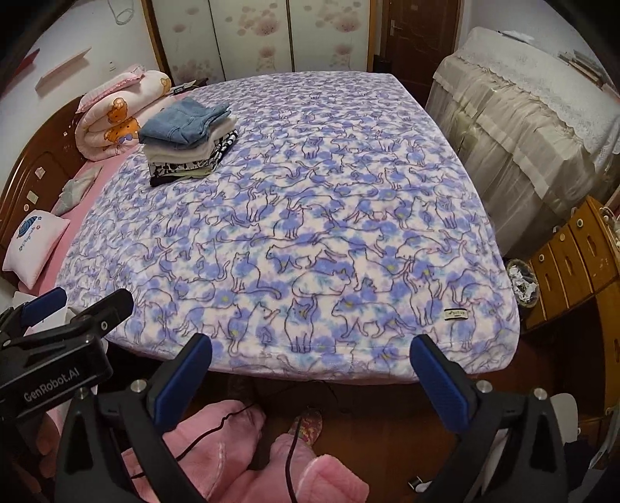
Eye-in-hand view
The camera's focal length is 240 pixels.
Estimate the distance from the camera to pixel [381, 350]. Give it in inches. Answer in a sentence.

The camera's distance to pixel [381, 350] comes out to 16.3 in.

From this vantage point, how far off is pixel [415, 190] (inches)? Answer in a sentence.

The z-distance from the camera to pixel [415, 190] is 23.0 in.

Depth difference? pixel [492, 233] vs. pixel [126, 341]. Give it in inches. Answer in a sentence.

Taking pixel [126, 341] as the reference, pixel [492, 233] is farther away by 3.0 in.

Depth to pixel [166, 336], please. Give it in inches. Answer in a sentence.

From the look of it, pixel [166, 336] is 17.1 in from the camera.

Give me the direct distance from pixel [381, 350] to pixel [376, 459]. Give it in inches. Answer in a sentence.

The distance separating pixel [381, 350] and pixel [376, 459] is roughly 27.0 in.

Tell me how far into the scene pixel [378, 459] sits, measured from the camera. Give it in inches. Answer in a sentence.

The z-distance from the camera to pixel [378, 459] is 27.2 in.

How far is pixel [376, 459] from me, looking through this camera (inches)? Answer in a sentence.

The z-distance from the camera to pixel [376, 459] is 27.3 in.

